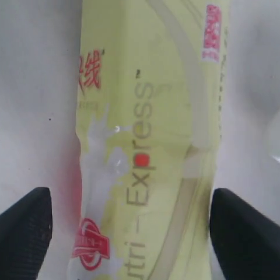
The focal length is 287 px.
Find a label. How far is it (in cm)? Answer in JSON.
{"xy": [146, 146], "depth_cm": 10.0}
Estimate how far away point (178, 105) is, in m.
0.10
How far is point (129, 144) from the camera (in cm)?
10.1
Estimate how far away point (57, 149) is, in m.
0.16
